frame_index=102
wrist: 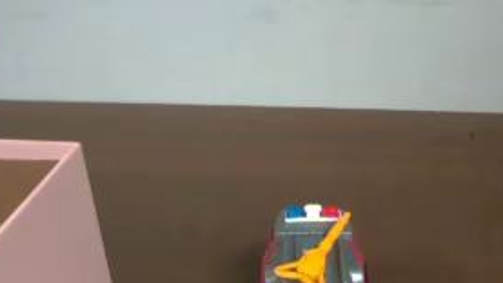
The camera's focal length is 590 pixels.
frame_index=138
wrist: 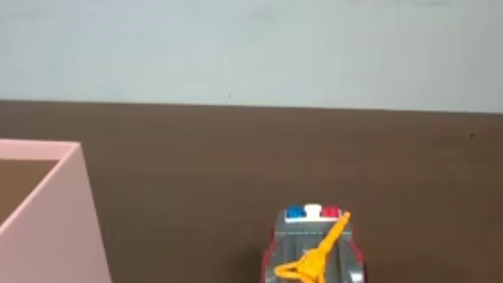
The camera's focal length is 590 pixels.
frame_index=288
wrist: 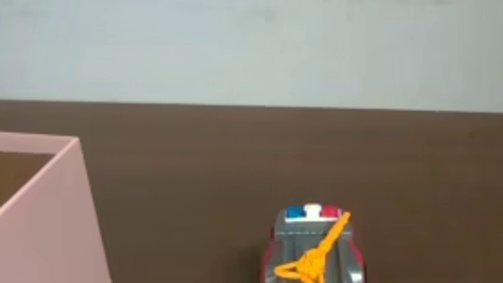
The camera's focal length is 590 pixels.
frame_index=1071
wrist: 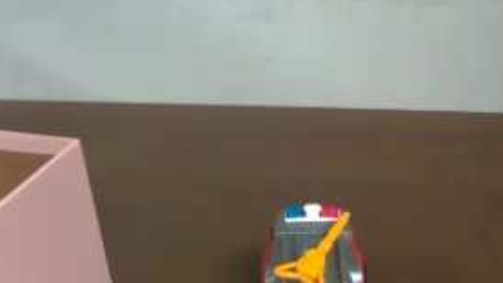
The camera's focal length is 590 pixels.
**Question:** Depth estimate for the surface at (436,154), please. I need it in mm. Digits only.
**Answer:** 517

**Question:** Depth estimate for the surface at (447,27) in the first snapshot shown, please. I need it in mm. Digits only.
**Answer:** 565

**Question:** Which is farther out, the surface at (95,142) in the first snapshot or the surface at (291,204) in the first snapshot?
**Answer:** surface at (95,142) in the first snapshot

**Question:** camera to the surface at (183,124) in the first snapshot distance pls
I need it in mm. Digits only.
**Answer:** 601

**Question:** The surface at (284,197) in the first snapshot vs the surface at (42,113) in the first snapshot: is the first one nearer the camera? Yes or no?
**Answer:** Yes

